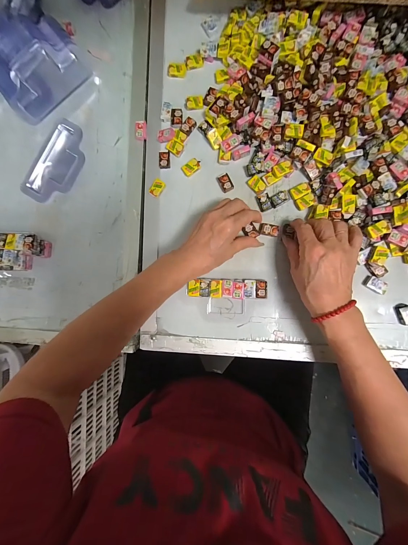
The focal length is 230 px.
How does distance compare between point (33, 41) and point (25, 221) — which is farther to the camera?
point (25, 221)

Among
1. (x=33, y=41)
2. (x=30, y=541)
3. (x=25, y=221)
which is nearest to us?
(x=30, y=541)

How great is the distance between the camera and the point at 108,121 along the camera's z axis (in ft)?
1.287

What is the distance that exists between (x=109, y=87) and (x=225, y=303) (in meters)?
0.413

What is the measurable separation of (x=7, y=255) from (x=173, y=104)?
0.356 m

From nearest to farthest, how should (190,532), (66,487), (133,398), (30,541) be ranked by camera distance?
(30,541) → (190,532) → (66,487) → (133,398)

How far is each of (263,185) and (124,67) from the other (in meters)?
0.314

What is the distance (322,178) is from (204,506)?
0.398 m

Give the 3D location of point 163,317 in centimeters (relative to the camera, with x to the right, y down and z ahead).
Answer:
(-6.4, 7.1, 36.7)

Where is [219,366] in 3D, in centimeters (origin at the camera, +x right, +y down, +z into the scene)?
(3.6, 21.4, 53.6)

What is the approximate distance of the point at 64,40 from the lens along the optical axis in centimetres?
35.6

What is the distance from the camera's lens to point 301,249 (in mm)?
288

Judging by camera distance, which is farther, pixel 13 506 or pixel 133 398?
pixel 133 398

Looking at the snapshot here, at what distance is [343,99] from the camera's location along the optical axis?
1.036 ft

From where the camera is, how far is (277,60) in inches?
12.92

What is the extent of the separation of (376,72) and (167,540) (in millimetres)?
553

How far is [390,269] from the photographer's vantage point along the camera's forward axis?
32.2cm

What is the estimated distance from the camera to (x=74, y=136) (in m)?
0.391

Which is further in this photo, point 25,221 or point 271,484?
point 25,221

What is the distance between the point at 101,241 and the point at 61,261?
0.081 meters

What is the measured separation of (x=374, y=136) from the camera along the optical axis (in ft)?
1.041

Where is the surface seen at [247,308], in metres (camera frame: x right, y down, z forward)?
(0.066, 0.053, 0.350)

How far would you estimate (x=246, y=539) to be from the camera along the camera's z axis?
0.552 ft
